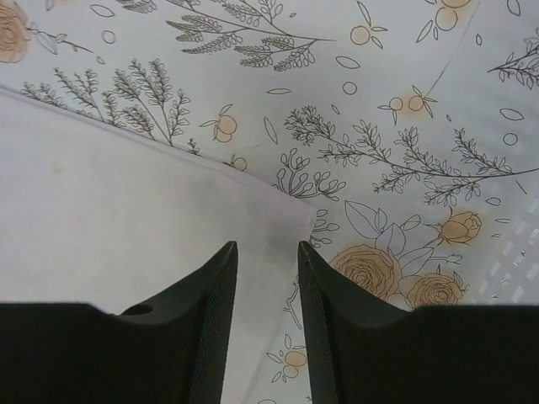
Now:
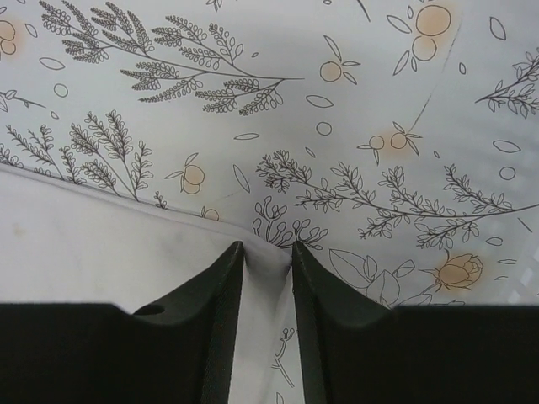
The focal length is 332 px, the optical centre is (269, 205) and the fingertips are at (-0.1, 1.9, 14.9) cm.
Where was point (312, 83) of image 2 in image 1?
[342, 45]
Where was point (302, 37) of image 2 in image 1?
[337, 2]
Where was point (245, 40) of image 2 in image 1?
[285, 1]
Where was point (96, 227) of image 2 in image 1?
[131, 169]
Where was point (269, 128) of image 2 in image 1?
[299, 84]
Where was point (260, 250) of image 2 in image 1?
[280, 205]
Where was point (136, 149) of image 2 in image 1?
[175, 97]
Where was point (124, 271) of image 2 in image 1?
[153, 212]
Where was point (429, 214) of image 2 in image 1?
[437, 173]
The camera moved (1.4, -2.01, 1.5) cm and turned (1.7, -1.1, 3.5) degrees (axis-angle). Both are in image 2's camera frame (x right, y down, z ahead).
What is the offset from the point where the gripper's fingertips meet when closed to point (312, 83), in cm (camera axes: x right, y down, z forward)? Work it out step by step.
In image 1: (342, 45)
Lens distortion: small
Without the rotation = (342, 45) rotated by (-1.7, 1.1, -3.5) degrees = (338, 52)
Parallax in y = 52 - 83 = -31 px
Pixels from centre = 52 - 205 = -153 px
Depth = (focal length * move down - pixels from centre * move ahead) / parallax = (332 * (-2.01) - (-153) * 1.5) / (-31) = (-667.32 - (-229.5)) / (-31) = -437.82 / (-31) = 14.1 cm
Right of the camera = (x - centre x) * depth / focal length = (312 - 269) * 14.1 / 332 = 1.8 cm
Down from the camera = (y - centre y) * depth / focal length = (83 - 205) * 14.1 / 332 = -5.2 cm
Offset = (right, down, depth) - fingertips = (1.8, -5.2, 14.1) - (-0.1, 1.9, 14.9) = (1.9, -7.1, -0.8) cm
Between the fingers? no
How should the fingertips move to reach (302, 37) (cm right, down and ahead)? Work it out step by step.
In image 1: (337, 2)
Lens distortion: small
Without the rotation = (337, 2) rotated by (-1.7, 1.1, -3.5) degrees = (330, 11)
Parallax in x = 330 - 302 = 28 px
Pixels from centre = 330 - 269 = 61 px
Depth = (focal length * move right - pixels from centre * move ahead) / parallax = (332 * 1.4 - 61 * 1.5) / 28 = (464.8 - 91.5) / 28 = 373.3 / 28 = 13.3 cm
Right of the camera = (x - centre x) * depth / focal length = (302 - 269) * 13.3 / 332 = 1.3 cm
Down from the camera = (y - centre y) * depth / focal length = (37 - 205) * 13.3 / 332 = -6.7 cm
Offset = (right, down, depth) - fingertips = (1.3, -6.7, 13.3) - (-0.1, 1.9, 14.9) = (1.4, -8.6, -1.6) cm
Between the fingers? no
